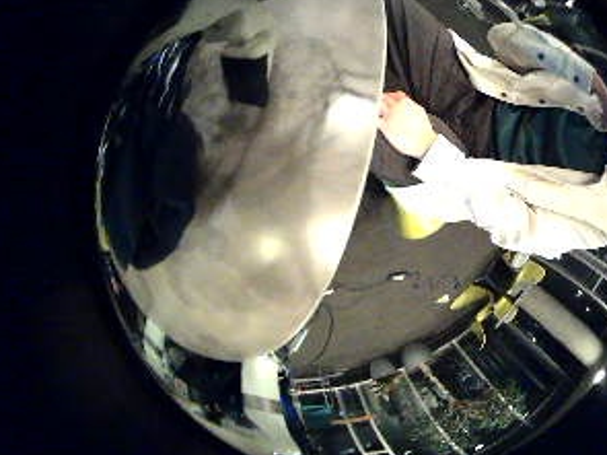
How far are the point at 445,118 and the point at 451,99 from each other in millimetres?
50

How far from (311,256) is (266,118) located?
0.108 meters

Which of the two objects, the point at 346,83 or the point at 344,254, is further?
the point at 344,254

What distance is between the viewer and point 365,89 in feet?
0.243

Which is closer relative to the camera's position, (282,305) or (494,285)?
(282,305)

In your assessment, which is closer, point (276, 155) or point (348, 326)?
point (276, 155)

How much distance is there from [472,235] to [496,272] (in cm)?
147.8

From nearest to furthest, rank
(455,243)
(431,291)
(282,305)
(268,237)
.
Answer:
1. (268,237)
2. (282,305)
3. (455,243)
4. (431,291)

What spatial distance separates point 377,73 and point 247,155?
4.25 inches

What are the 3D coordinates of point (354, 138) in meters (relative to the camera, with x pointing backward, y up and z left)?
(-0.091, 0.060, -0.031)

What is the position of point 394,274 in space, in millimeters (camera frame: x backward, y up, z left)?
(-1129, -429, -712)

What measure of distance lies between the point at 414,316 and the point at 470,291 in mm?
965

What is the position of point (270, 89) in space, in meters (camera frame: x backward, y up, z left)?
(-0.083, 0.086, 0.031)

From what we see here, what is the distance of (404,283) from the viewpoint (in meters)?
1.179

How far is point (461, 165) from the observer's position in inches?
5.77

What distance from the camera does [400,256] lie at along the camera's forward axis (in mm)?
1039

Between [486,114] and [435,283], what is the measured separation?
5.614ft

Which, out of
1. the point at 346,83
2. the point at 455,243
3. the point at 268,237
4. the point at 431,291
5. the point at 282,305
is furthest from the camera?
the point at 431,291

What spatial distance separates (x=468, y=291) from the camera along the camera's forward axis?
1.295 metres

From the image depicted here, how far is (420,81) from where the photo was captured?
0.541 ft

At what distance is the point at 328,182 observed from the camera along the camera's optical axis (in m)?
0.106

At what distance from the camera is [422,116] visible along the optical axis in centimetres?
15.9

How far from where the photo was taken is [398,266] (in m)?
1.088
